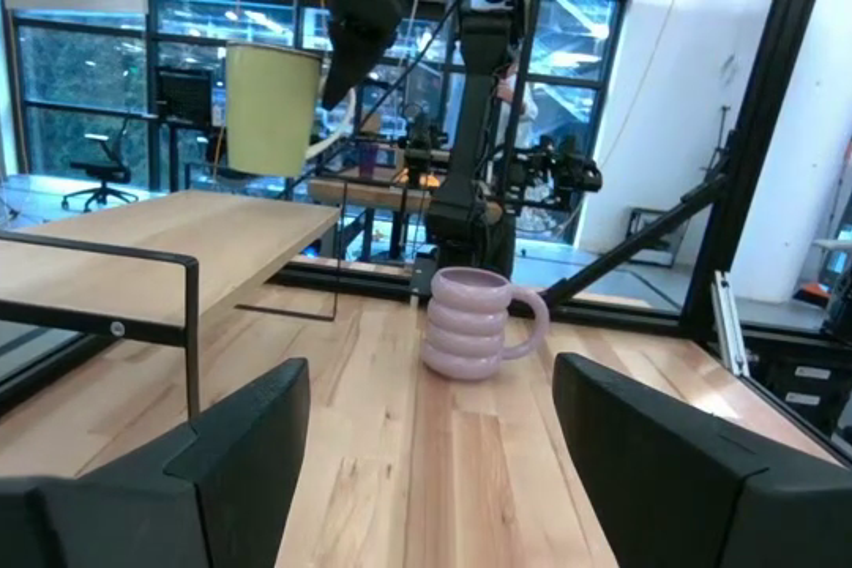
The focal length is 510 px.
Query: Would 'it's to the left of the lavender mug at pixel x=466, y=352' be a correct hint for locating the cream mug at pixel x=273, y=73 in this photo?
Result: yes
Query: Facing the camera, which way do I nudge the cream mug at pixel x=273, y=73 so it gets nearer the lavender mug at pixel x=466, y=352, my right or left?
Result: left
